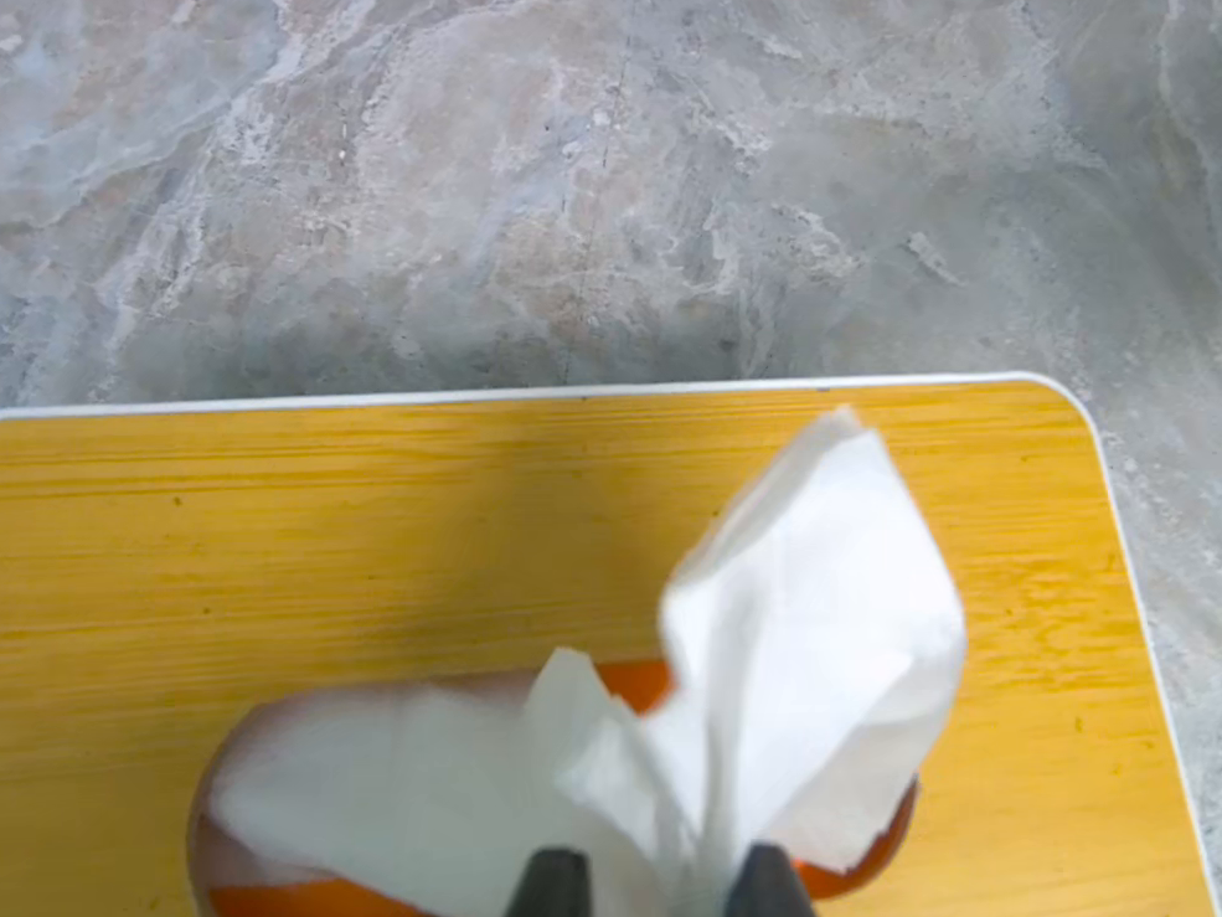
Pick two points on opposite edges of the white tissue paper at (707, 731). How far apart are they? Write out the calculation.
True size ≈ 8.3 cm
Endpoints: (392, 897), (958, 599)
Size in the image = √((958 - 392)² + (897 - 599)²) = 640 px
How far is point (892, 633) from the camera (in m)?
0.10
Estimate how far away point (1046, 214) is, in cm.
29.1
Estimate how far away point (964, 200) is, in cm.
28.9
